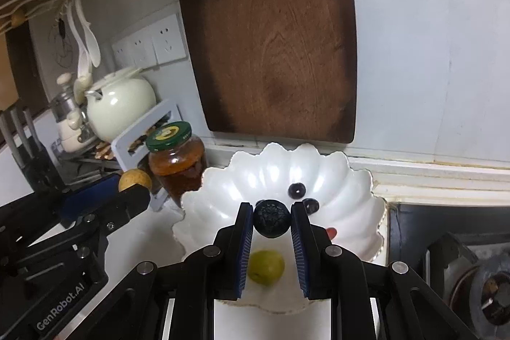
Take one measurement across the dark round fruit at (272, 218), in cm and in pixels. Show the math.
True size ~ 2.2 cm
Edges: (272, 199), (272, 238)
Size in the image = 238 - 199 = 39 px
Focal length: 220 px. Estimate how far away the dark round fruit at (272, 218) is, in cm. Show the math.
Distance = focal length * true size / size in the image = 220 * 2.2 / 39 = 12.4 cm
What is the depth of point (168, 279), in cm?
6.6
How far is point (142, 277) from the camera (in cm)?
5.9
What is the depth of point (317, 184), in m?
0.369
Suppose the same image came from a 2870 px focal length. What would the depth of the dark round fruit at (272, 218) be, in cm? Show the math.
Distance = focal length * true size / size in the image = 2870 * 2.2 / 39 = 161.9 cm
